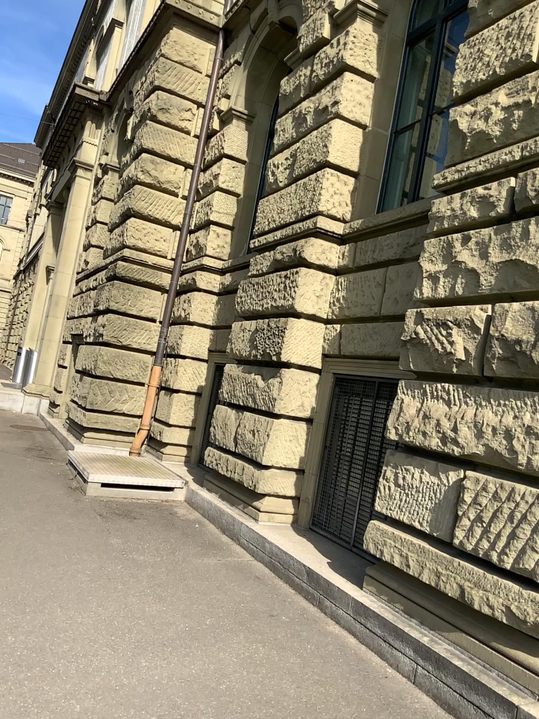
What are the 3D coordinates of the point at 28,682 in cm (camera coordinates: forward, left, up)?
(278, 112, -154)

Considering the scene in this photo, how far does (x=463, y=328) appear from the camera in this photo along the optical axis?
3791 mm

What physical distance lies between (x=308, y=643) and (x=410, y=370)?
6.21 ft

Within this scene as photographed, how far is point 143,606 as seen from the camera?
149 inches

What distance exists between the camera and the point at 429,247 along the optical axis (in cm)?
420

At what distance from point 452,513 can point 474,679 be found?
0.86m

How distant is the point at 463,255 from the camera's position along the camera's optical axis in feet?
12.9

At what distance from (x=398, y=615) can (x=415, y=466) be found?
3.06 feet

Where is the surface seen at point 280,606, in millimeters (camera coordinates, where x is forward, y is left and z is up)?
(4211, -86, -1795)

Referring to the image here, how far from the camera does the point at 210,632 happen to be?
11.9 ft

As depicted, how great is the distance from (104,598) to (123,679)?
0.94m

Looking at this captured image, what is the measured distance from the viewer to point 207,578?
4.47 m

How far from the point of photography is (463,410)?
3.65 m

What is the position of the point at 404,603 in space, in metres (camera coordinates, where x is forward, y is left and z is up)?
(3.79, -0.86, -1.60)

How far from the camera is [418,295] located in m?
4.22

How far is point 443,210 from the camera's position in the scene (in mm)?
4188

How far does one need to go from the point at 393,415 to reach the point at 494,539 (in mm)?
1170
